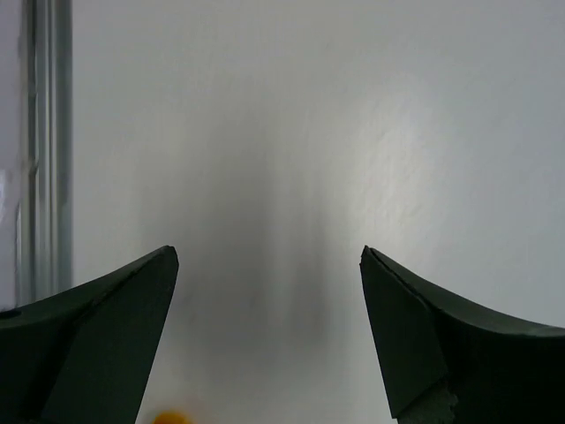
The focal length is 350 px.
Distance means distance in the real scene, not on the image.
<question>how far away is the spot at pixel (37, 170) from the spot at pixel (114, 117)</question>
<answer>84mm.</answer>
<question>depth from camera for the spot at pixel (294, 228)</question>
<answer>274mm.</answer>
<question>which is deeper the spot at pixel (518, 129) or the spot at pixel (37, 170)</question>
<answer>The spot at pixel (37, 170).</answer>
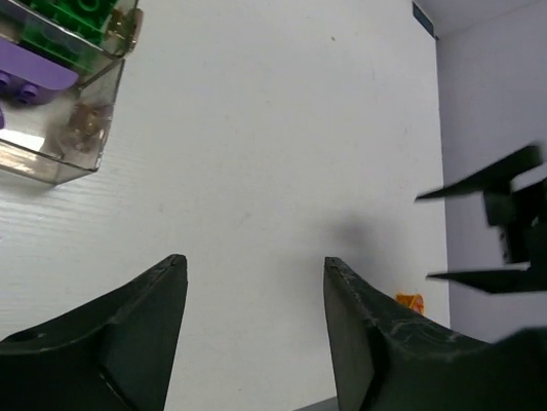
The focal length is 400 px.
<question>how far away is the spot at pixel (181, 402) from the spot at pixel (208, 148)</question>
<answer>230mm.</answer>
<question>depth from camera for the spot at pixel (334, 333)</question>
<answer>122mm.</answer>
<question>which is deeper the spot at pixel (125, 201) or the spot at pixel (238, 163)</question>
<answer>The spot at pixel (238, 163).</answer>
